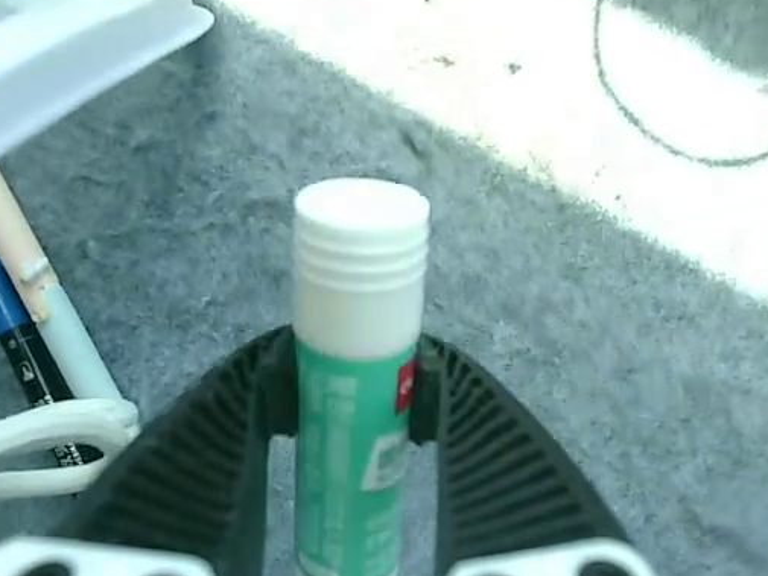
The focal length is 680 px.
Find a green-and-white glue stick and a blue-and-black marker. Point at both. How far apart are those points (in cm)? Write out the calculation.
Green-and-white glue stick: at (359, 227), depth: about 10.7 cm
Blue-and-black marker: at (41, 380), depth: about 21.5 cm
Gap across the image: about 11.5 cm
Depth gap = 21.5 - 10.7 = 10.8 cm
Total distance = sqrt(gap across the image^2 + depth gap^2) = sqrt(11.5^2 + 10.8^2) = 15.8 cm
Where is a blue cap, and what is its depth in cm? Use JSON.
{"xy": [3, 307], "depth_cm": 21.6}
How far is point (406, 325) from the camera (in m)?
0.116
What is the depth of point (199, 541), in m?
0.080
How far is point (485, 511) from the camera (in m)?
0.085
